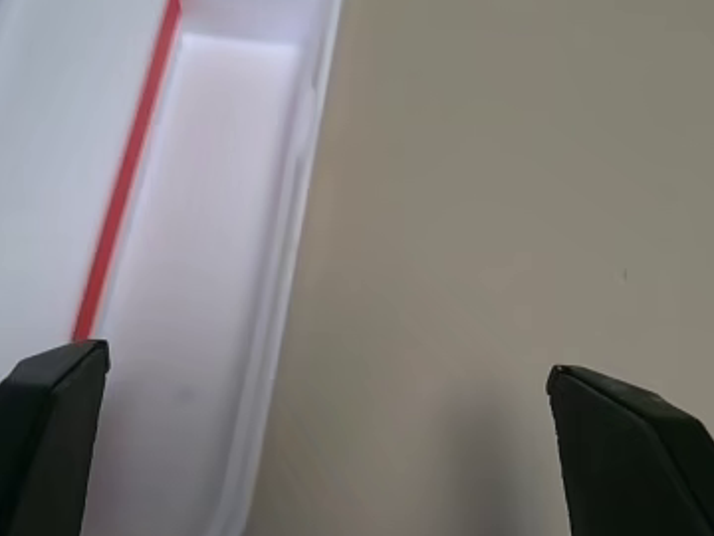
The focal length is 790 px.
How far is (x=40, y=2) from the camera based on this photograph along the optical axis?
191 millimetres

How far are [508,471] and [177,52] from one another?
12.2 centimetres

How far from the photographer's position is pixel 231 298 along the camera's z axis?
158mm

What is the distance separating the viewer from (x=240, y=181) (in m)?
0.172

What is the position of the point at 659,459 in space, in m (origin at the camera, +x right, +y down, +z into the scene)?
(0.035, 0.023, 0.094)

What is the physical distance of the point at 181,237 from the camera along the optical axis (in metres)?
0.165

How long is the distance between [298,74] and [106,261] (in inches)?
2.52

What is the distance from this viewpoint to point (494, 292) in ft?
0.538

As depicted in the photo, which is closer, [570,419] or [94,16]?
[570,419]

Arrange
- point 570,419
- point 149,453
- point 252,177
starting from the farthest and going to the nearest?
point 252,177
point 149,453
point 570,419

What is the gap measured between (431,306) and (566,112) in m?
0.060

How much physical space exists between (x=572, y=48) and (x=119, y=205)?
0.370 ft

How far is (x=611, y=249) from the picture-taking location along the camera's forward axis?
0.171 m

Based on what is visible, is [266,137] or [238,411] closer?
[238,411]

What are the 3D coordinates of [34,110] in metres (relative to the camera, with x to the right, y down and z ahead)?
(-0.073, -0.036, 0.175)

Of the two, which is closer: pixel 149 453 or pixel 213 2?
pixel 149 453

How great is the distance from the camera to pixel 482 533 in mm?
140

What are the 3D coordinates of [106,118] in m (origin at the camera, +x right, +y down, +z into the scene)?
(-0.056, -0.033, 0.175)

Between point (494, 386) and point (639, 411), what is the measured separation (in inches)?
2.12

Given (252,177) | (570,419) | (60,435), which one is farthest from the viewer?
(252,177)

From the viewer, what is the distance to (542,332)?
16.1cm

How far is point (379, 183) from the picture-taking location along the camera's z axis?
0.177m

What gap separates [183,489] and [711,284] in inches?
4.49
